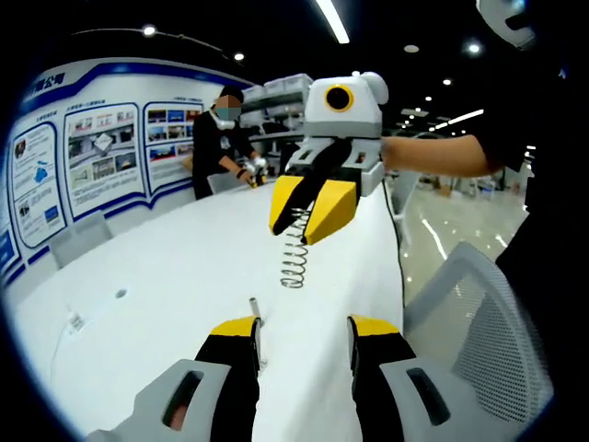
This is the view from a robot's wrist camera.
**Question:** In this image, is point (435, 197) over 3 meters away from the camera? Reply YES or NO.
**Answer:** YES.

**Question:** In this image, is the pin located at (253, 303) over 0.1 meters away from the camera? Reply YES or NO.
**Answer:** YES.

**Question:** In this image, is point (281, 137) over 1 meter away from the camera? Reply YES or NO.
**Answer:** YES.

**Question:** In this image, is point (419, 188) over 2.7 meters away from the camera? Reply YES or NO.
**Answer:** YES.

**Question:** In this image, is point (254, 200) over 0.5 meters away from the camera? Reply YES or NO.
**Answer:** YES.

